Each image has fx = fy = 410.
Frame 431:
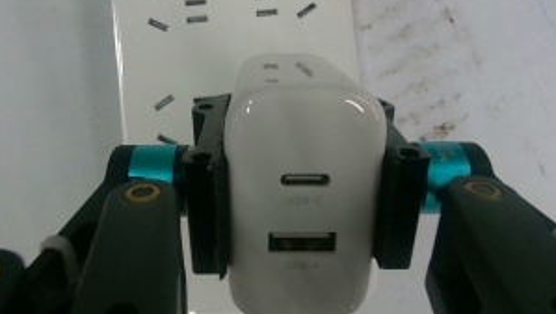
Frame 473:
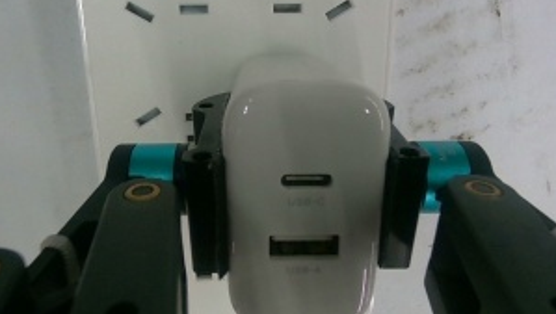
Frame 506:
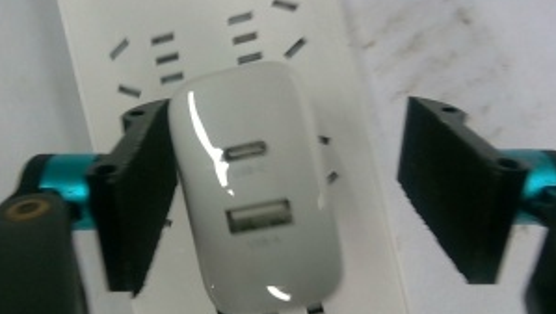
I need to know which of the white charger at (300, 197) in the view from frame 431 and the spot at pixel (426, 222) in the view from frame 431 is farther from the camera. spot at pixel (426, 222) in the view from frame 431
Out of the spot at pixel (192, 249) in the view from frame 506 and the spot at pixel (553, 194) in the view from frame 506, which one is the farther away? spot at pixel (192, 249) in the view from frame 506
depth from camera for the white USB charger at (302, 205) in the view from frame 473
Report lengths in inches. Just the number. 3.4
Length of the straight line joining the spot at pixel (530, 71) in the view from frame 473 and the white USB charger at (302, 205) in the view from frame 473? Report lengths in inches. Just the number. 4.8
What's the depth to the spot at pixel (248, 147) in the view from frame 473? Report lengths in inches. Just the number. 3.2
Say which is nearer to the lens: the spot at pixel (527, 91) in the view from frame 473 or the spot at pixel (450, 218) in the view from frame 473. spot at pixel (450, 218) in the view from frame 473
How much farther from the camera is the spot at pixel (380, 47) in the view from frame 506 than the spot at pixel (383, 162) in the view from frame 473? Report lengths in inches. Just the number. 2.7
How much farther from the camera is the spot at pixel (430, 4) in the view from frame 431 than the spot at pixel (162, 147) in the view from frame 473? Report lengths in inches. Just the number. 3.8
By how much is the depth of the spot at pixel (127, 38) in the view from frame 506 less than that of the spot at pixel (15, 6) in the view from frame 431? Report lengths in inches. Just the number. 1.7
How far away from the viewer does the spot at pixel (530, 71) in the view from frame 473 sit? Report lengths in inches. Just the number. 6.1
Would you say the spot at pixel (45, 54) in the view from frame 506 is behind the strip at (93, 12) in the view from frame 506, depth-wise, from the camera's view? Yes
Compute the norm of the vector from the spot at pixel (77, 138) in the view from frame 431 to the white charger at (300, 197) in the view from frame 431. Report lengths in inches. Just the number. 4.9
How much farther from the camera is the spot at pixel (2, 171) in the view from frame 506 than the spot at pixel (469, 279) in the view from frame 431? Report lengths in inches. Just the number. 3.4
